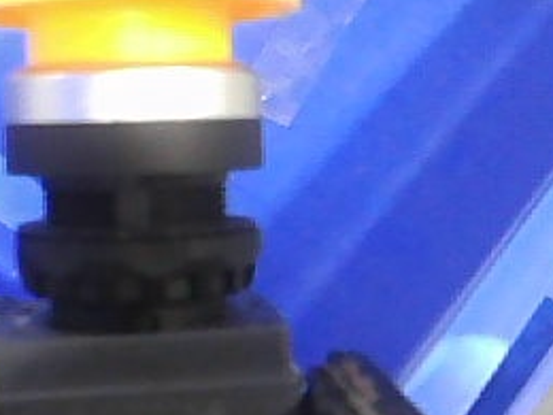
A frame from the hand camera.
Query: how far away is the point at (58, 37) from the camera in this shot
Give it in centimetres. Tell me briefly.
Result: In camera coordinates, the point at (58, 37) has a depth of 10.5 cm.
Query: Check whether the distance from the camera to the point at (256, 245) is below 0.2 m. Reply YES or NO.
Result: YES.
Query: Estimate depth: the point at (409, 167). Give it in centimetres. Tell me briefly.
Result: The point at (409, 167) appears at a camera distance of 48.9 cm.
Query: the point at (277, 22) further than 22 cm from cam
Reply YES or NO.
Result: YES.
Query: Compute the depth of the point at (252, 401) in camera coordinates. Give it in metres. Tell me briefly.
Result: The range from the camera to the point at (252, 401) is 0.105 m.
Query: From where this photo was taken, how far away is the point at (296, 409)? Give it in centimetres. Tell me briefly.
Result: Looking through the camera, the point at (296, 409) is about 10.7 cm away.
